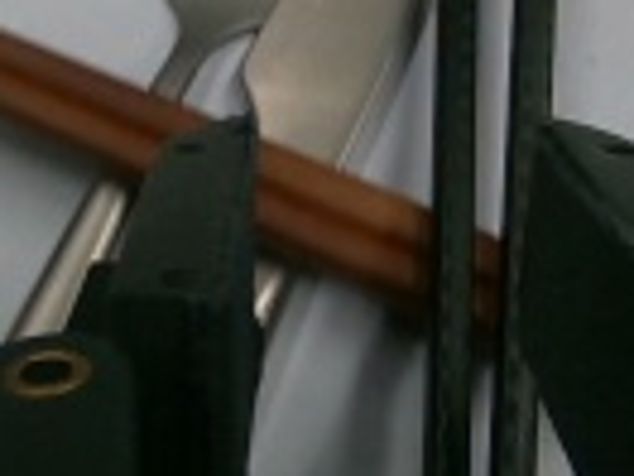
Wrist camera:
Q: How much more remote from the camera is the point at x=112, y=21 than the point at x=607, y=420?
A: Close to 3.4 in.
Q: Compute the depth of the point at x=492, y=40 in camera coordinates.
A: Depth: 6.4 in.
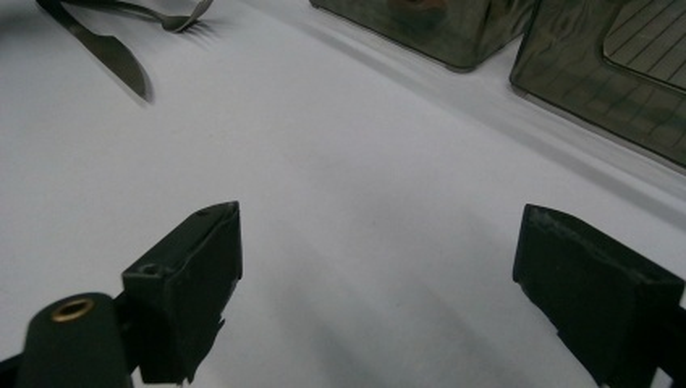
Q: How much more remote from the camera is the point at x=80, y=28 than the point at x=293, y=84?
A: Close to 2.3 in.
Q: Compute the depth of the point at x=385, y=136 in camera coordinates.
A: Depth: 6.9 in.
